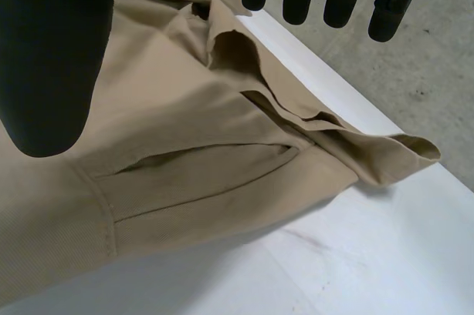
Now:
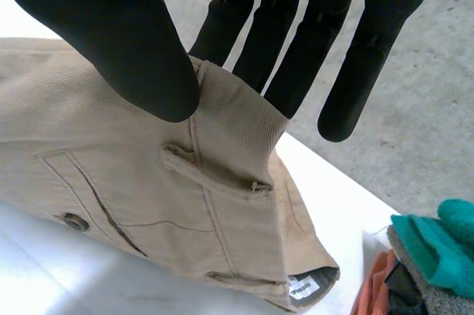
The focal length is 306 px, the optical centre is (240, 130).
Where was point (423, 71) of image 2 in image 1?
out of view
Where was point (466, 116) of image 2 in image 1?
out of view
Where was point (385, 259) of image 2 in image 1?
out of view
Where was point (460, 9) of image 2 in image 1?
out of view
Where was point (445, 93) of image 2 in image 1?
out of view
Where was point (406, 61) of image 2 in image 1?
out of view
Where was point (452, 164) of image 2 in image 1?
out of view
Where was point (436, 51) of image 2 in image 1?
out of view
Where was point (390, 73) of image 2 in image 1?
out of view
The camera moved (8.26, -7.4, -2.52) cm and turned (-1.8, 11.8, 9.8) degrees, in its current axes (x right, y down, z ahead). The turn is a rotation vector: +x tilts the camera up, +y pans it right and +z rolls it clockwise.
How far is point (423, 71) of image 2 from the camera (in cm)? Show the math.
Match in image 1: out of view, so can't triangulate
Depth: about 57.2 cm
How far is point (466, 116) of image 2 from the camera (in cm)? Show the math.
Match in image 1: out of view, so can't triangulate
Depth: about 56.8 cm
